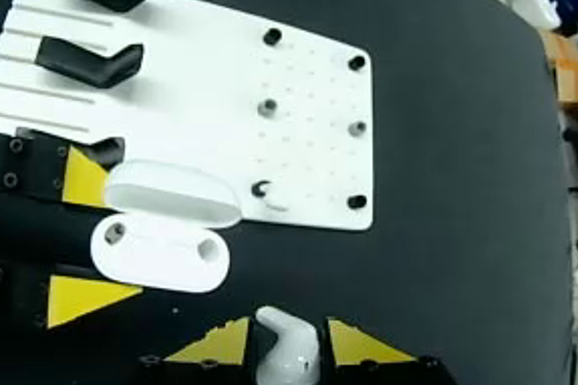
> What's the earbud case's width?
around 41 millimetres
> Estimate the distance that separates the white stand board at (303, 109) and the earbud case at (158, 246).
around 207 millimetres
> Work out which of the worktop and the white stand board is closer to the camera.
the white stand board
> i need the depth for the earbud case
around 140 millimetres
